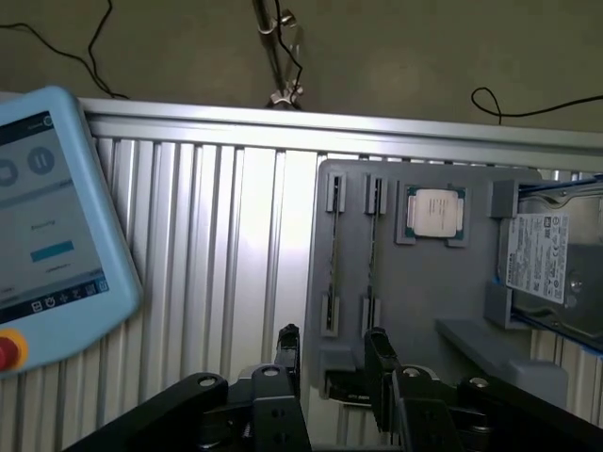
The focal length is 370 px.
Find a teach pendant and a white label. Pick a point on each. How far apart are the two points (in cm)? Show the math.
Teach pendant: at (47, 217), depth ≈ 32.0 cm
White label: at (537, 259), depth ≈ 27.4 cm
Gap across the image ≈ 39.8 cm
Depth gap = 32.0 - 27.4 = 4.6 cm
Distance = √(gap across the image² + depth gap²) = √(39.8² + 4.6²) = 40.1 cm
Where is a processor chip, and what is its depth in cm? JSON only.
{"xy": [433, 212], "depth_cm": 32.6}
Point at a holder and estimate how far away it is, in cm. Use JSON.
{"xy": [471, 301], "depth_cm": 34.0}
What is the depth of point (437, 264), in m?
0.339
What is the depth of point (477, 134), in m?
0.346
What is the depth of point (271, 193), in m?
0.353
